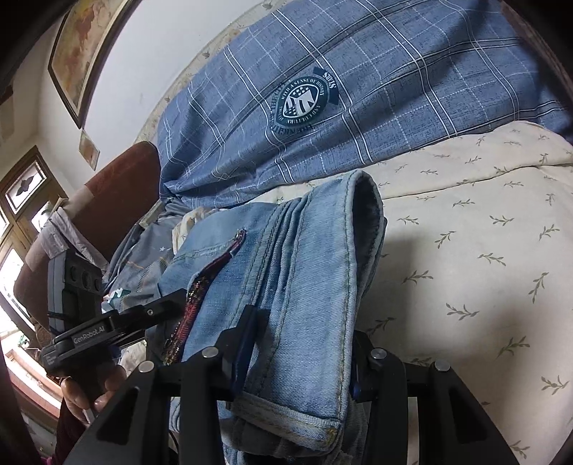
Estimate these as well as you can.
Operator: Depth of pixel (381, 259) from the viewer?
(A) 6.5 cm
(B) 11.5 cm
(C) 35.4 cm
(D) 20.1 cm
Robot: (D)
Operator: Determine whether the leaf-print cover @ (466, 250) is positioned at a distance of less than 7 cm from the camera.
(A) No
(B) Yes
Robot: (A)
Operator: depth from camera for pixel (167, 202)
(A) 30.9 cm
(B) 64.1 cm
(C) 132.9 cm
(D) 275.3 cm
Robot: (B)
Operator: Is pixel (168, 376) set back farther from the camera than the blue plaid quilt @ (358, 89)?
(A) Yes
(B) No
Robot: (B)
